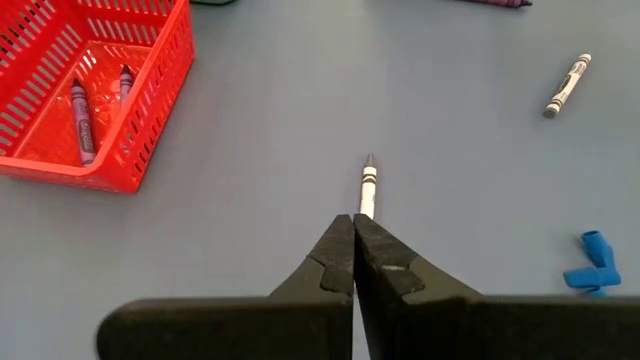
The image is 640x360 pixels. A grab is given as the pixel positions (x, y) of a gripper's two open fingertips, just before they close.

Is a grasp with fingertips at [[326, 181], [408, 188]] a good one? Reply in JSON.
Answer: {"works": true}

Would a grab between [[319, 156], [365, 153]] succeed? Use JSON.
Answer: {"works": false, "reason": "misses"}

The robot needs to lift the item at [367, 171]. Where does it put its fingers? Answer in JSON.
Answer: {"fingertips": [[343, 181], [391, 188]]}

